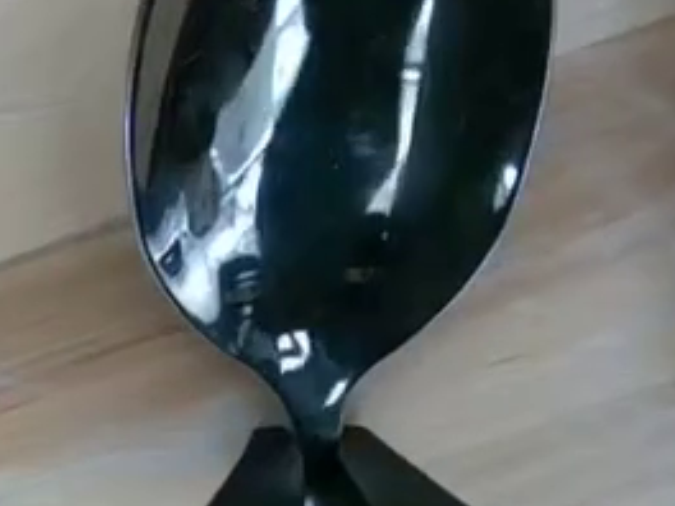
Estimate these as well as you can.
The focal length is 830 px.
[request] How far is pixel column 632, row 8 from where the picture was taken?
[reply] 9.7 centimetres
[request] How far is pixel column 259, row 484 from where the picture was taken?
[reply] 8.5 centimetres
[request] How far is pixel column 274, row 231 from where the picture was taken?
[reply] 9.1 centimetres
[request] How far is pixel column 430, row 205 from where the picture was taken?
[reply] 9.3 centimetres
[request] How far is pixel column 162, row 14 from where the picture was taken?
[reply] 8.2 centimetres
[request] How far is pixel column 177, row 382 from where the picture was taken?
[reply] 10.5 centimetres
